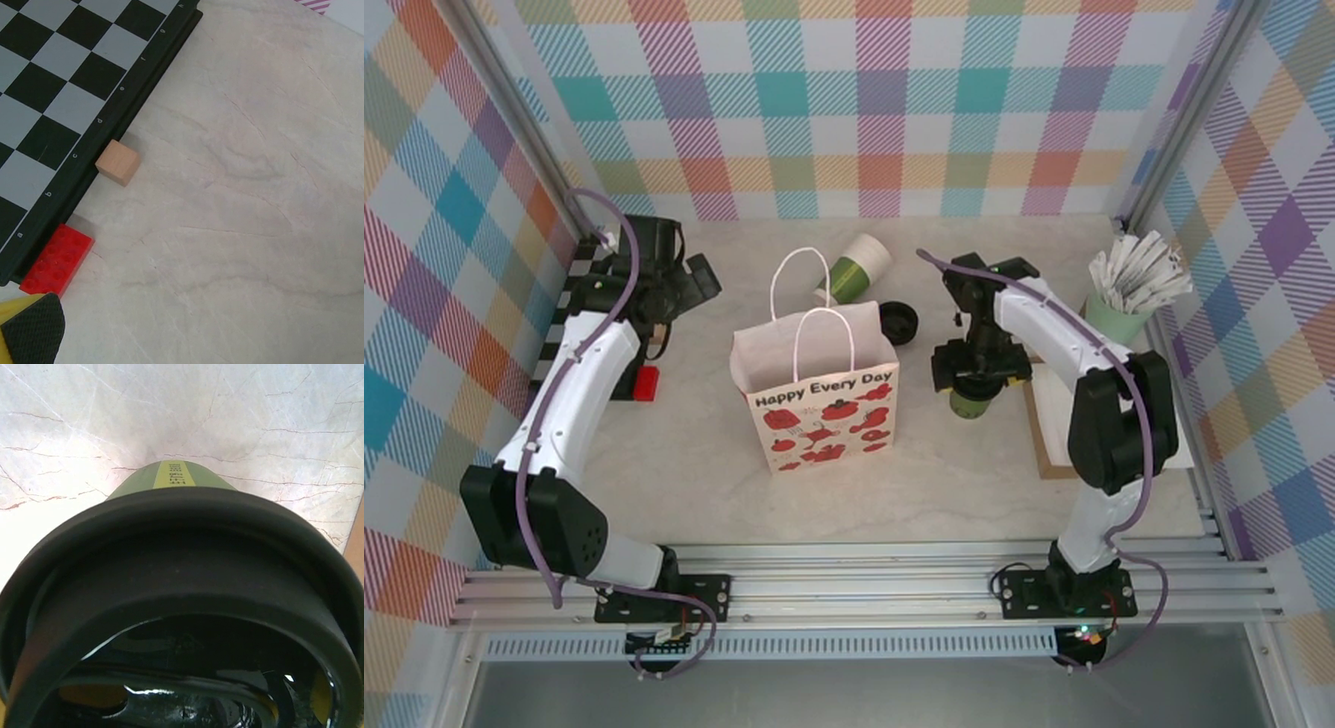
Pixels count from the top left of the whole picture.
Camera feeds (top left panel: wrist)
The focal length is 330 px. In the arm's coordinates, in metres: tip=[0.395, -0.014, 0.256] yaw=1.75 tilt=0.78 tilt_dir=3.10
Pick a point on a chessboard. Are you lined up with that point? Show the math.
Chessboard: pixel (34, 95)
Spot straight below the gripper: (170, 297)
Error right in the picture: about -0.133 m
Error up in the picture: about 0.178 m
Picture right, in the arm's axes = (cos(yaw), sin(yaw)) = (cos(1.75), sin(1.75)) = (-0.178, 0.984)
Picture up, in the arm's axes = (-sin(yaw), cos(yaw)) = (-0.984, -0.178)
Move = error right * picture right + error up * picture up = -0.133 * (-0.178, 0.984) + 0.178 * (-0.984, -0.178) = (-0.151, -0.163) m
Target = tip + move = (0.395, -0.014) + (-0.151, -0.163) = (0.244, -0.177) m
Length of the move = sqrt((-0.151)^2 + (-0.163)^2) = 0.222 m
Lined up (within 0.02 m)? 0.222 >= 0.02, so no
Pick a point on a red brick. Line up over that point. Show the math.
Red brick: pixel (56, 260)
Spot straight below the gripper: (170, 297)
Error right in the picture: about -0.102 m
Error up in the picture: about 0.033 m
Picture right, in the arm's axes = (cos(yaw), sin(yaw)) = (cos(1.75), sin(1.75)) = (-0.178, 0.984)
Picture up, in the arm's axes = (-sin(yaw), cos(yaw)) = (-0.984, -0.178)
Move = error right * picture right + error up * picture up = -0.102 * (-0.178, 0.984) + 0.033 * (-0.984, -0.178) = (-0.014, -0.106) m
Target = tip + move = (0.395, -0.014) + (-0.014, -0.106) = (0.381, -0.120) m
Length of the move = sqrt((-0.014)^2 + (-0.106)^2) = 0.107 m
Lined up before the move (within 0.02 m)? 0.107 >= 0.02, so no
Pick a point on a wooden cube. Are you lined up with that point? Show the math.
Wooden cube: pixel (118, 162)
Spot straight below the gripper: (170, 297)
Error right in the picture: about -0.055 m
Error up in the picture: about 0.122 m
Picture right, in the arm's axes = (cos(yaw), sin(yaw)) = (cos(1.75), sin(1.75)) = (-0.178, 0.984)
Picture up, in the arm's axes = (-sin(yaw), cos(yaw)) = (-0.984, -0.178)
Move = error right * picture right + error up * picture up = -0.055 * (-0.178, 0.984) + 0.122 * (-0.984, -0.178) = (-0.110, -0.076) m
Target = tip + move = (0.395, -0.014) + (-0.110, -0.076) = (0.285, -0.090) m
Length of the move = sqrt((-0.110)^2 + (-0.076)^2) = 0.134 m
Lined up (within 0.02 m)? 0.134 >= 0.02, so no
